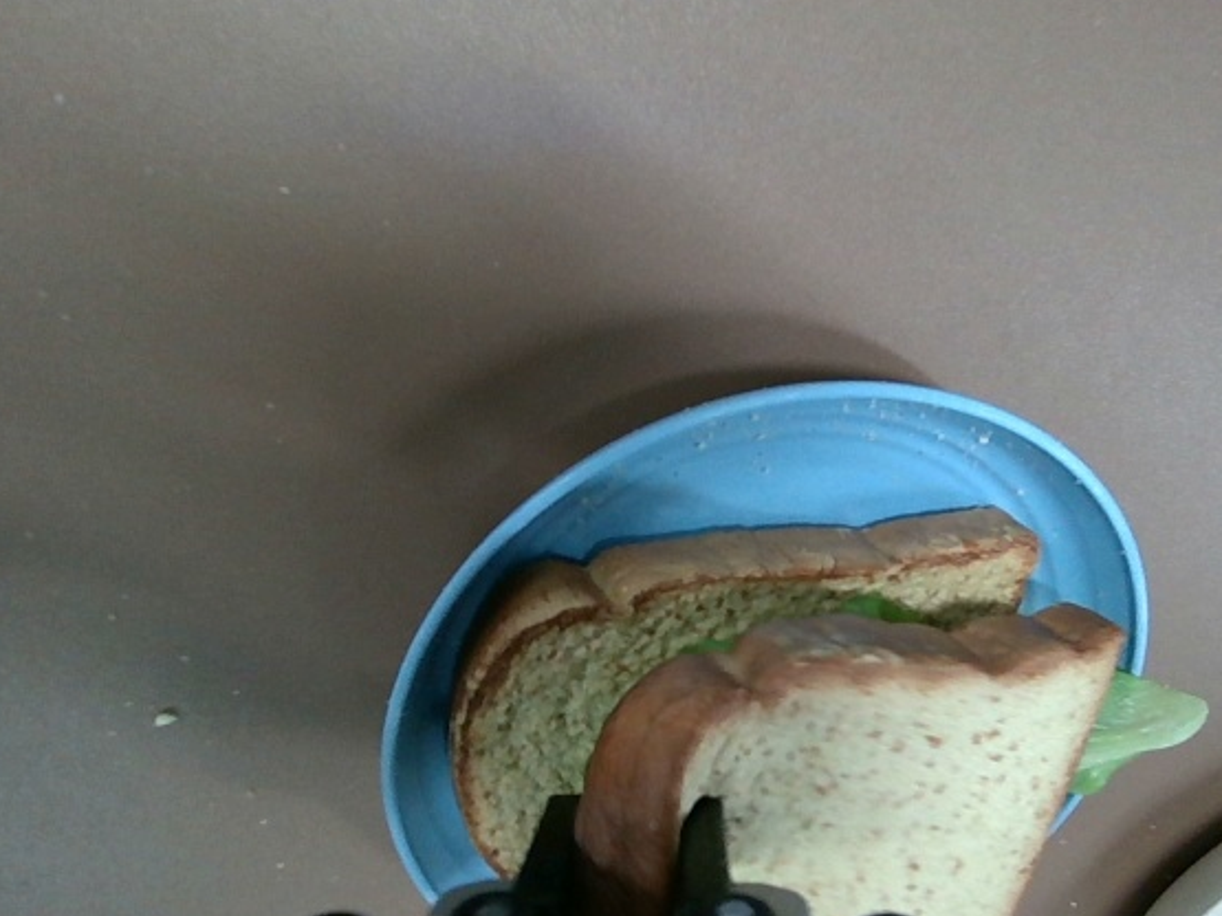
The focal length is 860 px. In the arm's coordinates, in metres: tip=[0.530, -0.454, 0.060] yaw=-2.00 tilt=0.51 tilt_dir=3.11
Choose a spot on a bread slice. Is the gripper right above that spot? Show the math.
Bread slice: at (571, 635)
Spot straight below the gripper: (603, 695)
Gap right in the image ~ -0.005 m
Gap up in the image ~ 0.019 m
Image right, in the arm's axes = (cos(yaw), sin(yaw)) = (cos(-2.00), sin(-2.00)) = (-0.416, -0.909)
Image up, in the arm's axes = (-sin(yaw), cos(yaw)) = (0.909, -0.416)
Move = gap right * image right + gap up * image up = -0.005 * (-0.416, -0.909) + 0.019 * (0.909, -0.416) = (0.019, -0.003) m
New position = tip + move = (0.530, -0.454) + (0.019, -0.003) = (0.549, -0.457) m
Distance to move = sqrt(0.019**2 + (-0.003)**2) = 0.019 m
Lined up (within 0.02 m)? 0.019 < 0.02, so yes
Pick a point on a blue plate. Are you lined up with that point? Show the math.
Blue plate: at (828, 452)
Spot straight below the gripper: (603, 695)
Gap right in the image ~ 0.060 m
Gap up in the image ~ 0.047 m
Image right, in the arm's axes = (cos(yaw), sin(yaw)) = (cos(-2.00), sin(-2.00)) = (-0.416, -0.909)
Image up, in the arm's axes = (-sin(yaw), cos(yaw)) = (0.909, -0.416)
Move = gap right * image right + gap up * image up = 0.060 * (-0.416, -0.909) + 0.047 * (0.909, -0.416) = (0.018, -0.074) m
New position = tip + move = (0.530, -0.454) + (0.018, -0.074) = (0.548, -0.528) m
Distance to move = sqrt(0.018**2 + (-0.074)**2) = 0.076 m
Lined up (within 0.02 m)? 0.076 >= 0.02, so no
